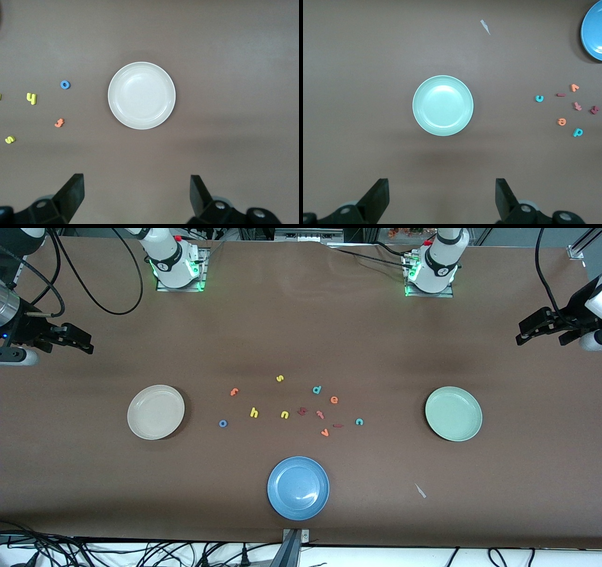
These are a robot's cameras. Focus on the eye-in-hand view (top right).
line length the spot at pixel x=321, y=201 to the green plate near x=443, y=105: 22.1 in
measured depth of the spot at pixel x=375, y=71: 23.5 in
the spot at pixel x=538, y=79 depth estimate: 23.9 in
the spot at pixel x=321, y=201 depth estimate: 25.6 in
